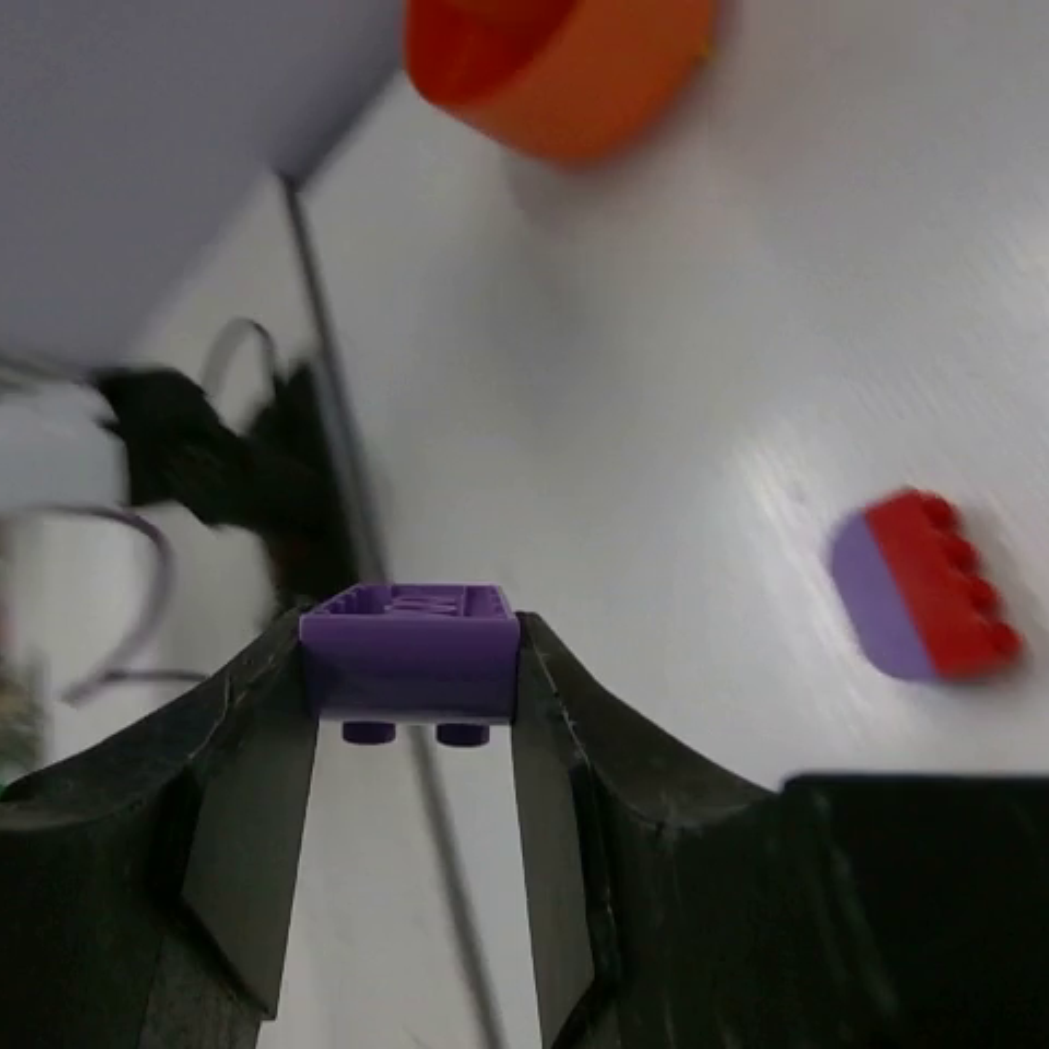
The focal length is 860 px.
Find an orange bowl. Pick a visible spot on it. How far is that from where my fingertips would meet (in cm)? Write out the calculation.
Where the fingertips would meet: at (415, 626), depth ~ 14.9 cm
Orange bowl: at (571, 81), depth ~ 39.6 cm
Forward = object depth - fingertip depth = 39.6 - 14.9 = 24.7 cm
Right of the fingertips ~ 6.3 cm
Down from the fingertips ~ -22.2 cm
Straight-line distance = sqrt(forward**2 + right**2 + down**2) = sqrt(24.7**2 + 6.3**2 + (-22.2)**2) = 33.8 cm
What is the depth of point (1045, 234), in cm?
30.3
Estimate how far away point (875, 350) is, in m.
0.337
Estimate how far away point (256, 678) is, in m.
0.107
